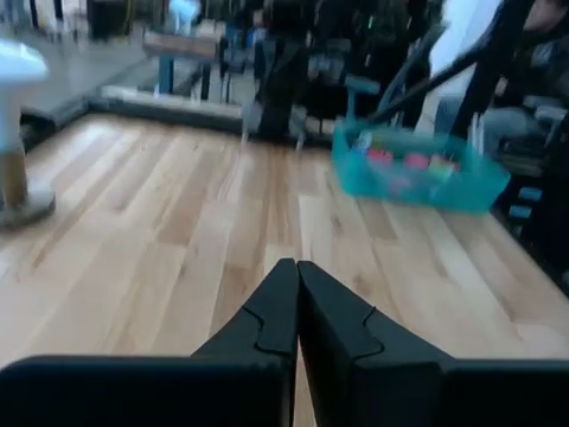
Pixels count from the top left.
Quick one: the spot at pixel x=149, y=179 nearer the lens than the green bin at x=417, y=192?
yep
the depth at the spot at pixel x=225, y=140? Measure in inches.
25.6 in
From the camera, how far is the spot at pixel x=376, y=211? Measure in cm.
53.0 cm
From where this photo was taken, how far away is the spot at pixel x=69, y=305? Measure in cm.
29.3 cm
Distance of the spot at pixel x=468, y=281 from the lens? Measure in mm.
432 mm
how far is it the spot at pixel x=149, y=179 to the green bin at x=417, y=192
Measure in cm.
39.6 cm
